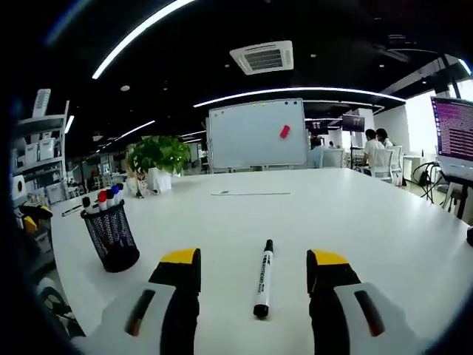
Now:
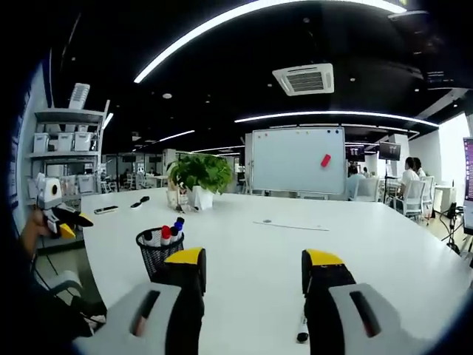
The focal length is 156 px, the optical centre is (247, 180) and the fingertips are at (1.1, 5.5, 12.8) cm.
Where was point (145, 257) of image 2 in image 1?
[90, 229]
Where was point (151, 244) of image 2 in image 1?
[90, 211]
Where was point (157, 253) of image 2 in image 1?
[98, 220]
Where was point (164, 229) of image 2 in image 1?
[102, 195]
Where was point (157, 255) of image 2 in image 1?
[98, 222]
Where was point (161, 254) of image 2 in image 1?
[102, 221]
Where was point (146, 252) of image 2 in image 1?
[89, 223]
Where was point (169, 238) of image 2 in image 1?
[105, 201]
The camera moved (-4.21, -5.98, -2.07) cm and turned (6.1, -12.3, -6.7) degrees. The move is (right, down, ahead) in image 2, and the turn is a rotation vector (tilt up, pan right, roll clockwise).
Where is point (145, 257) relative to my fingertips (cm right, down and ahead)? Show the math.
In image 1: (90, 229)
Lens distortion: too large to triangulate
Depth by eye ≈ 18.4 cm
Right of the camera ≈ -16.0 cm
Down from the camera ≈ 12.0 cm
Offset = (right, down, depth) - fingertips = (-16.0, 12.0, 18.4) - (1.1, 5.5, 12.8) = (-17.1, 6.5, 5.6) cm
Between the fingers? no
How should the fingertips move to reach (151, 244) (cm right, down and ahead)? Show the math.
In image 1: (90, 211)
Lens distortion: too large to triangulate
Depth by eye ≈ 18.0 cm
Right of the camera ≈ -14.0 cm
Down from the camera ≈ 9.2 cm
Offset = (right, down, depth) - fingertips = (-14.0, 9.2, 18.0) - (1.1, 5.5, 12.8) = (-15.1, 3.7, 5.2) cm
Between the fingers? no
